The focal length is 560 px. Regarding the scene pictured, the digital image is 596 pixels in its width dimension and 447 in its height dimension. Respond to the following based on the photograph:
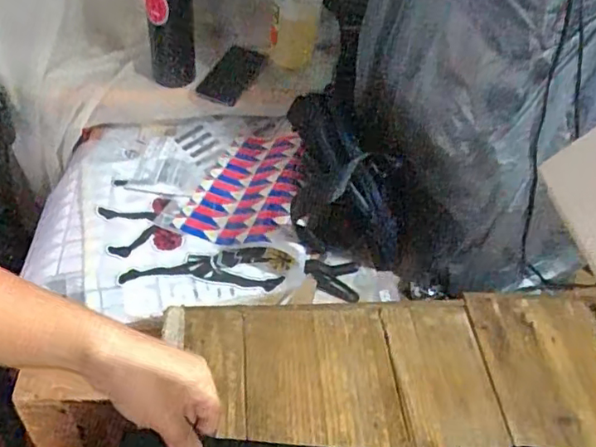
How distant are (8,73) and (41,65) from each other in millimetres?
60

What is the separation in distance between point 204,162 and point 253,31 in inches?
11.87

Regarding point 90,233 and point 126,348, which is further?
point 90,233

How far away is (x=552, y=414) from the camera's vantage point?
2.374ft

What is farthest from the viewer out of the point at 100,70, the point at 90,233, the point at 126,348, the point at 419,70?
the point at 100,70

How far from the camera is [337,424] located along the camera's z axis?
0.683 meters

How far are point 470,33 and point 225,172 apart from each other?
0.526 meters

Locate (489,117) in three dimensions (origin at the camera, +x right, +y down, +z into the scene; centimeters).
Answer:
(24.4, -13.6, 72.5)

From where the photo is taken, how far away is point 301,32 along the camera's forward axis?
42.75 inches

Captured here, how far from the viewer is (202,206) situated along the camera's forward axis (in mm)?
1002

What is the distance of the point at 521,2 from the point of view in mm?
622

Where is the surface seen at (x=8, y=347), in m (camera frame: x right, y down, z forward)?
(-0.212, 0.091, 0.408)

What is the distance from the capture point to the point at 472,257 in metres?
0.843

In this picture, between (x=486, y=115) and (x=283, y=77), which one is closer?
(x=486, y=115)

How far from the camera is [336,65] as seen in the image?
3.475 feet

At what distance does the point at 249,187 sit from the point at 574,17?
59.3 centimetres

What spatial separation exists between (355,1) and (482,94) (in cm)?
57.7

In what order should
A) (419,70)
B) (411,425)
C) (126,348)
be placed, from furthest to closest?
(419,70), (411,425), (126,348)

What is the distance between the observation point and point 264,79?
1.128 metres

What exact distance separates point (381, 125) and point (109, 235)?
0.501 meters

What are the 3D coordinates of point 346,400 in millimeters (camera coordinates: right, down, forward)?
(58, 216, 704)

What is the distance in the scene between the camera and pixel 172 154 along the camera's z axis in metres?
1.094

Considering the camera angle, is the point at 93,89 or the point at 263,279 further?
the point at 93,89
